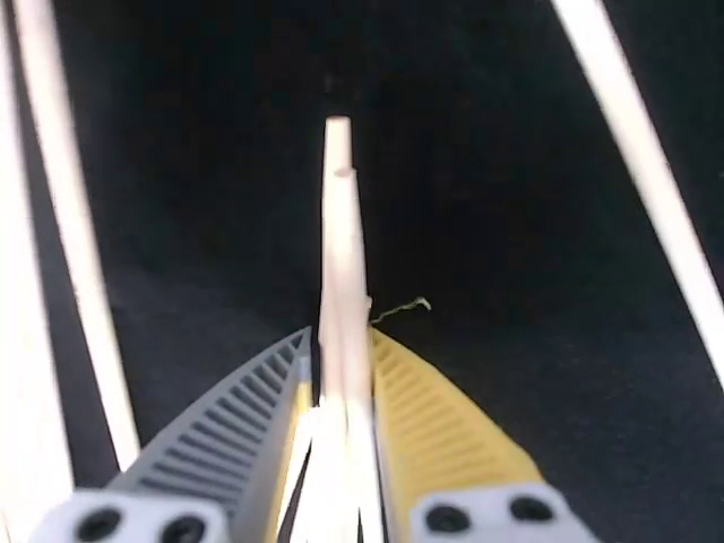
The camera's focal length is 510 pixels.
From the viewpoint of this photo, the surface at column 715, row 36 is 10.0 cm away.
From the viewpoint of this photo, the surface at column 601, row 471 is 15.8 cm away.
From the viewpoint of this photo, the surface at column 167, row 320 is 13.4 cm away.
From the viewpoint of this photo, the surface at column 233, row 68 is 10.4 cm away.
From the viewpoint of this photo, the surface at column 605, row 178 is 11.4 cm away.
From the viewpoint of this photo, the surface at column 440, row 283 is 12.7 cm away.
